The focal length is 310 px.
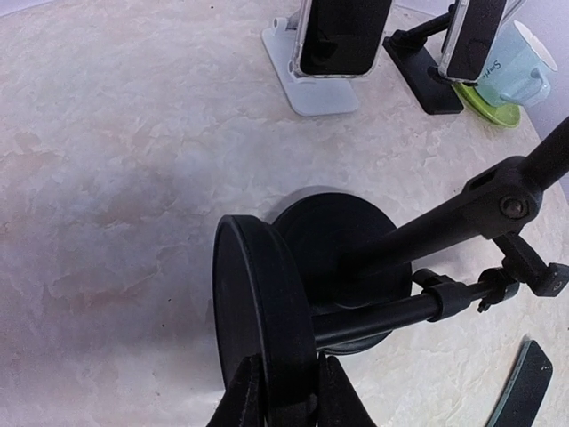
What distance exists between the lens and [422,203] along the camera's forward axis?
258 millimetres

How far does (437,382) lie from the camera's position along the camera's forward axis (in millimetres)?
205

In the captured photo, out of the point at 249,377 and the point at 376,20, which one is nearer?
the point at 249,377

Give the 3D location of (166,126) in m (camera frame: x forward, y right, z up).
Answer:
(0.216, -0.088, 0.065)

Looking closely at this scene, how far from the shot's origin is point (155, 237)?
188 millimetres

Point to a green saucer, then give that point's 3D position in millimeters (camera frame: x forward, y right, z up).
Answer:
[506, 116], at (348, 308, 136)

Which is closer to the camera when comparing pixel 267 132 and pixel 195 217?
pixel 195 217

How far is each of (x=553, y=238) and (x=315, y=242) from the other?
0.361 meters

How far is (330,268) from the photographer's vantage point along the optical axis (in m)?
0.197

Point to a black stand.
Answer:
[428, 82]

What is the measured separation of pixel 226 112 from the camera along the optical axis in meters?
0.234

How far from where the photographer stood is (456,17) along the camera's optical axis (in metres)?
0.225

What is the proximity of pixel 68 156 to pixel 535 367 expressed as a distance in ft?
1.530

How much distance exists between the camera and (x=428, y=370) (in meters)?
0.207

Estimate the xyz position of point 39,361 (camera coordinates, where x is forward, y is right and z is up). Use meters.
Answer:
(0.138, -0.153, -0.092)

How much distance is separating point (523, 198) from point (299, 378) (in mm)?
83

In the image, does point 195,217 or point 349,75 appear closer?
point 195,217

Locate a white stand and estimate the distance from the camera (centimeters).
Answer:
(322, 99), 25.9 centimeters

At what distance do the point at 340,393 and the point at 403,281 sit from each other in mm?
158

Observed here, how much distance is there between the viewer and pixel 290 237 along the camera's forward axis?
0.199 metres

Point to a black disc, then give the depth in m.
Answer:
(259, 302), 0.084 m
